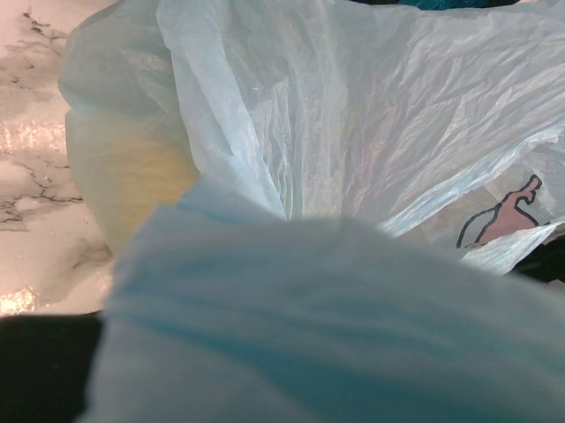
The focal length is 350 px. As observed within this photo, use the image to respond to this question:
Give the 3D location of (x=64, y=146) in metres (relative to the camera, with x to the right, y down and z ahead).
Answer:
(-0.163, -0.051, 0.254)

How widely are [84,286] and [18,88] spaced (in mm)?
149

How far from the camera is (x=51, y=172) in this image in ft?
0.822

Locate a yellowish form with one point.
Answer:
(131,186)

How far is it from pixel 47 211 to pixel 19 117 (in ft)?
0.223

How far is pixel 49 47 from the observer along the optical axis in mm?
246

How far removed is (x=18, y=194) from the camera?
24.1cm

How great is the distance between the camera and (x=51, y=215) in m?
0.252

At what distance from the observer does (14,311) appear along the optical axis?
0.243 metres

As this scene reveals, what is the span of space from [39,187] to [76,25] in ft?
0.402

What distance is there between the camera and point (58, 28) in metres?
0.248

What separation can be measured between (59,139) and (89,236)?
0.075 m

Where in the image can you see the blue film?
(353, 133)

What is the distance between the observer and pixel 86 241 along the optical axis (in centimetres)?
26.4

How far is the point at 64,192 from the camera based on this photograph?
0.255 meters

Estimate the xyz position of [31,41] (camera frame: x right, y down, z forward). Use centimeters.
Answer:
(-17.8, -12.2, 24.0)
